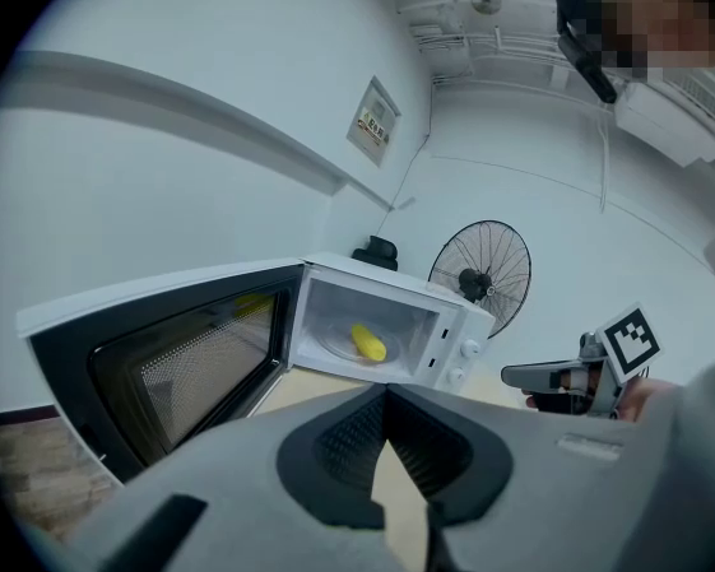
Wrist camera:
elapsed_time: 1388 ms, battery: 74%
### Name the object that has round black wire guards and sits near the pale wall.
It is a fan.

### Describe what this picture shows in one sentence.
A wide-angle view past a gripper shows an open white microwave with a yellow object inside, a black fan behind it, and another gripper with a black-and-white marker on the right.

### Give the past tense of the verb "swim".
The past tense of "swim" is "swam".

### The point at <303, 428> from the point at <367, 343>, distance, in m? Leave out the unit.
0.388

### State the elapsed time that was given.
The elapsed time is 1388 ms.

